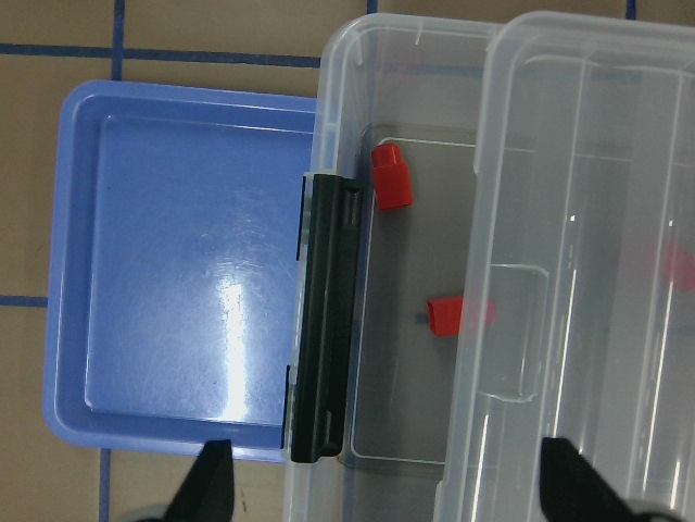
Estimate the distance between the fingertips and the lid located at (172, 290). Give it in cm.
36.8 cm

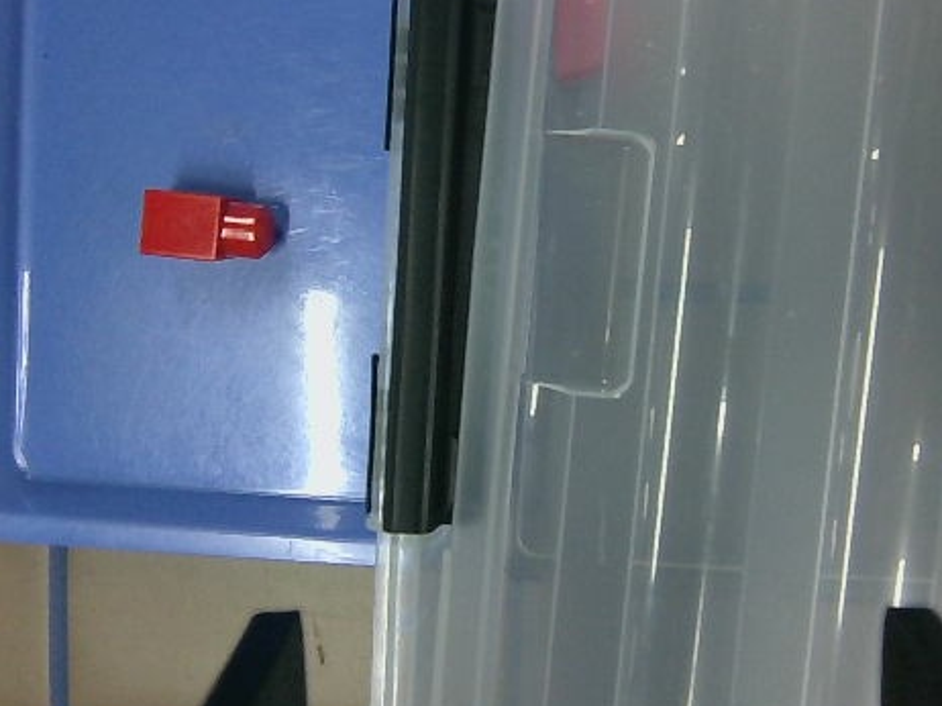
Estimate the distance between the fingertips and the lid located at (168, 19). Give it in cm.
40.4 cm

